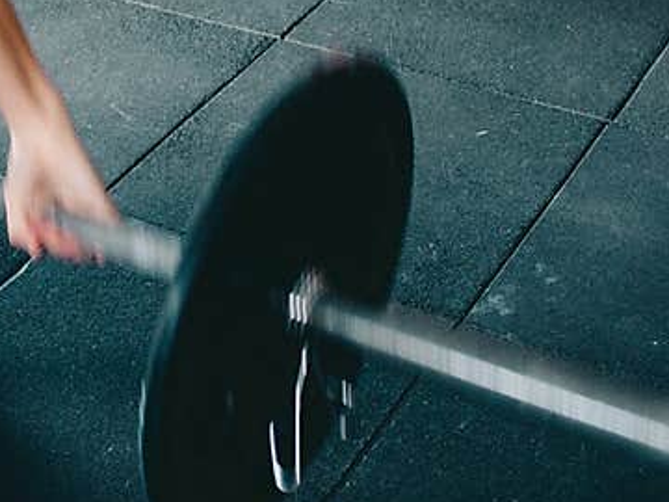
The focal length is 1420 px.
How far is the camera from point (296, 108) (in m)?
1.23

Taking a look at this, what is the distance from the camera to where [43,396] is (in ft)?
5.84

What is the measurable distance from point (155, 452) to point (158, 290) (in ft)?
2.52

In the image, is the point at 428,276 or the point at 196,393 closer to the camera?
the point at 196,393

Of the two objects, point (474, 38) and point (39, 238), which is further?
point (474, 38)

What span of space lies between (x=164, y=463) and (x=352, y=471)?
51 centimetres

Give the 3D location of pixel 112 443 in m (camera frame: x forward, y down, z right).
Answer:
(1.72, 0.24, -0.27)

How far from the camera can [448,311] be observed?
1.91 m

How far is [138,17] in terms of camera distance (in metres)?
2.51

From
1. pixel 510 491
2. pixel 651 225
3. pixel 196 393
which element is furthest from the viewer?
pixel 651 225

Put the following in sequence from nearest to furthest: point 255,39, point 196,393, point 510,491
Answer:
point 196,393 < point 510,491 < point 255,39

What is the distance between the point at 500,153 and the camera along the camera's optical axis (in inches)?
87.0

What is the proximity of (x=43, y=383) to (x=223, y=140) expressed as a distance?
58 cm

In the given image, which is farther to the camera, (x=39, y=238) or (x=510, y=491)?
(x=510, y=491)

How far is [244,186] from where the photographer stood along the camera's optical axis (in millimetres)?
1192

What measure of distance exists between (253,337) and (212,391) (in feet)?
0.26

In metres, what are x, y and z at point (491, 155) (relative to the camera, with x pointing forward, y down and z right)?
(2.21, -0.15, 0.24)

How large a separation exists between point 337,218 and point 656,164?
883 mm

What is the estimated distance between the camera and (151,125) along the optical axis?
2.25 m

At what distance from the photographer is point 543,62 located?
2.42 m

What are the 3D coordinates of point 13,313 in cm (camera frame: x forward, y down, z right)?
(190, 9, -44)

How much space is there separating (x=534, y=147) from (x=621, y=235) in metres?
0.23

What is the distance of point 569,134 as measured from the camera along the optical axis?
7.41 ft
